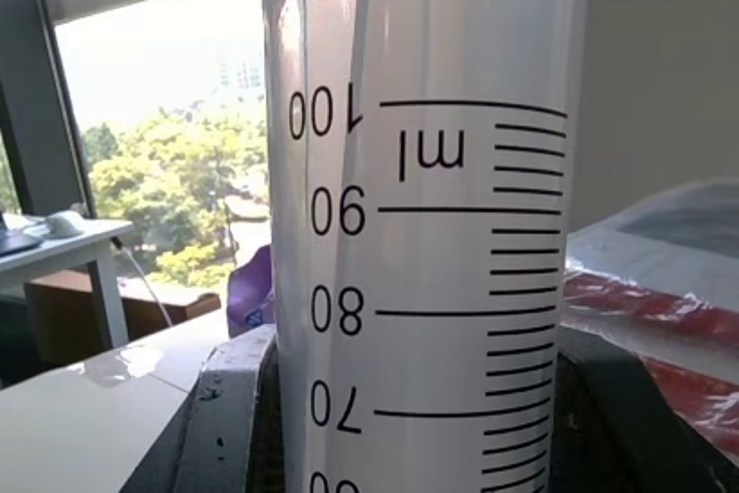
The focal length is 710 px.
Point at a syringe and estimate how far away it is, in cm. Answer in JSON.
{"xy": [432, 340], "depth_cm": 6.8}
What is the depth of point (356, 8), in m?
0.07
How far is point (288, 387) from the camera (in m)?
0.08
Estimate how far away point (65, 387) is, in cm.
54.6
